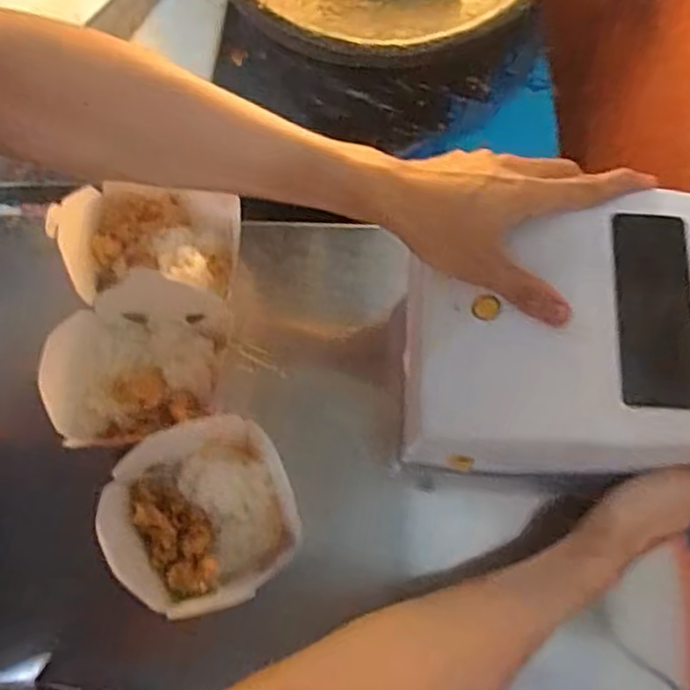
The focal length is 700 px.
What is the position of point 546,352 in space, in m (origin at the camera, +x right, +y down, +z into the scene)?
(0.123, 0.005, 0.433)

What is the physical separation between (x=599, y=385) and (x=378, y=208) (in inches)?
6.65

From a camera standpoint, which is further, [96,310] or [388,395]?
[388,395]

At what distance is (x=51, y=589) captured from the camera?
56.8cm

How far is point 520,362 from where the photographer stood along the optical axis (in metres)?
0.437

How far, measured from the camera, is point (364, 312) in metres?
0.606

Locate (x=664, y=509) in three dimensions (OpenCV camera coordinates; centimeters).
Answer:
(20.8, 10.8, 45.6)

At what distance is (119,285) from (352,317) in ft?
0.642

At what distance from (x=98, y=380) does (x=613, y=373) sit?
35.7 cm

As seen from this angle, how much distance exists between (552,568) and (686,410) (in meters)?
0.127

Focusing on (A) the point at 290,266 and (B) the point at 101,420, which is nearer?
(B) the point at 101,420

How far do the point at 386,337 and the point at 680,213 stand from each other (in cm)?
24.6

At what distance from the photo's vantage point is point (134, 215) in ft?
1.808

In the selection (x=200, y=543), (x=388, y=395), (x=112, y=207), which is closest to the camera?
(x=200, y=543)

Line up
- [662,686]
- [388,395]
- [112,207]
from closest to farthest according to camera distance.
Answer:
[112,207] → [388,395] → [662,686]

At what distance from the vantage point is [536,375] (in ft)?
1.418

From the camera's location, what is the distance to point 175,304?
1.732ft

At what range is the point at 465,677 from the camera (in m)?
0.369

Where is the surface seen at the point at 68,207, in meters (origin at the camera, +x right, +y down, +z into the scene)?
(-0.202, -0.099, 0.509)

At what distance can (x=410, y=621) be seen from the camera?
0.398 m

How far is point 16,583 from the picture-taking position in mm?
563

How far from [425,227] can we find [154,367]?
23.7cm

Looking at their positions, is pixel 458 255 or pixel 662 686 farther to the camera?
pixel 662 686
